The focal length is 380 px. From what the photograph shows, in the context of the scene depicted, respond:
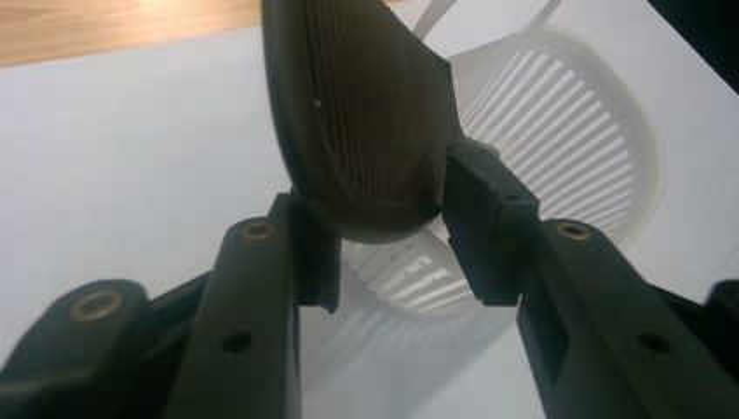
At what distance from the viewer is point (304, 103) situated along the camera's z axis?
0.229 ft

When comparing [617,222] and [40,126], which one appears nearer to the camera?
[617,222]

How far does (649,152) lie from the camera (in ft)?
0.523

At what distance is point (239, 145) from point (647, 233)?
28.5 centimetres

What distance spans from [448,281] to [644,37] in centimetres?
42.0

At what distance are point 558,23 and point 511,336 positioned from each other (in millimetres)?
304

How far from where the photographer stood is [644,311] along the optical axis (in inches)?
2.34

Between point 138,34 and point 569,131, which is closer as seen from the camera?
point 569,131

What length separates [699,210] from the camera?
300 millimetres

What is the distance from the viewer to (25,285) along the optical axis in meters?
0.154

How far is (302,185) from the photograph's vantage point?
7.5 centimetres

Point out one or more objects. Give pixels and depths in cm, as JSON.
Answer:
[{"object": "white slatted basket", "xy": [574, 131], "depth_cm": 19.4}]

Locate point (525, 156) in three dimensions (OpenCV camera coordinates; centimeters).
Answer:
(9.2, -3.2, 22.2)

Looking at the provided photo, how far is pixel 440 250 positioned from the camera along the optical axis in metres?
0.108

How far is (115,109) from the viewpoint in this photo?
19.7 centimetres

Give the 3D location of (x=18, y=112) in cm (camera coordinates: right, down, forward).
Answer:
(-17.1, -4.7, 18.3)

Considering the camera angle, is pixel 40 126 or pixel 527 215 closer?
pixel 527 215

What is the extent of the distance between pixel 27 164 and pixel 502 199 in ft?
0.688
